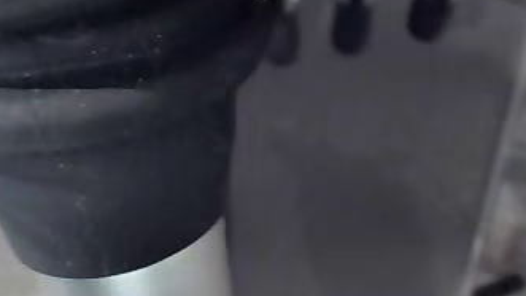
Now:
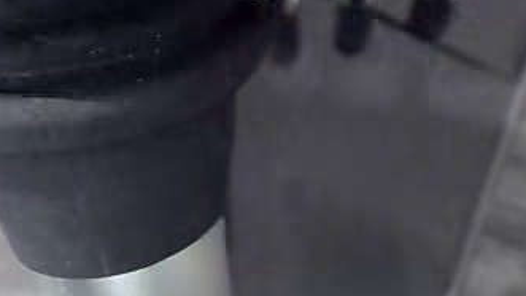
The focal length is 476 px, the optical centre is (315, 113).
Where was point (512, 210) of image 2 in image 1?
out of view
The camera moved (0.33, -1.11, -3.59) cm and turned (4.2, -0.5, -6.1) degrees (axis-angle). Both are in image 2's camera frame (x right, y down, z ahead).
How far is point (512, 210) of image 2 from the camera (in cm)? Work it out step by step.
In image 1: out of view, so can't triangulate
Estimated depth ≈ 64.5 cm
